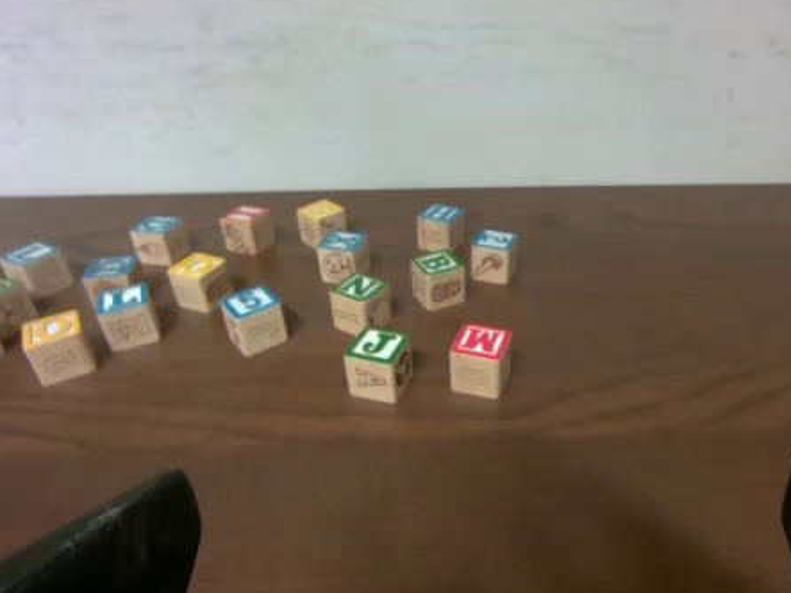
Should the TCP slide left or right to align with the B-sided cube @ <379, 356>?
left

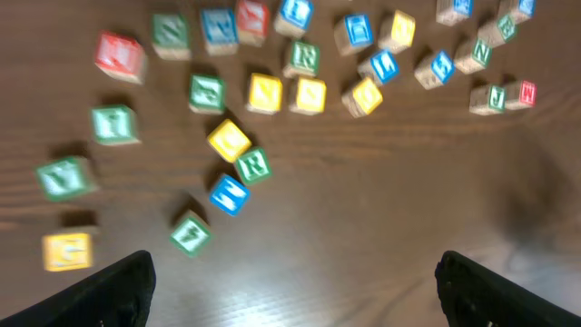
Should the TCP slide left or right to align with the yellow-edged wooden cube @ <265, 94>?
left

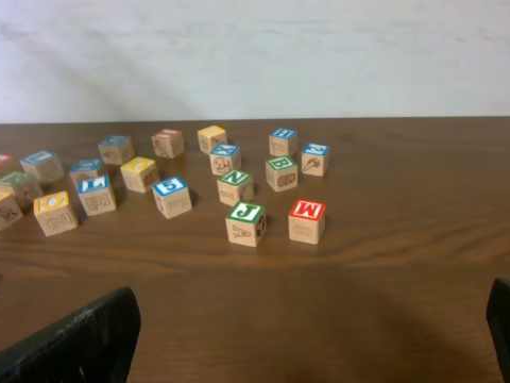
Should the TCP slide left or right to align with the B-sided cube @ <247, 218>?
left

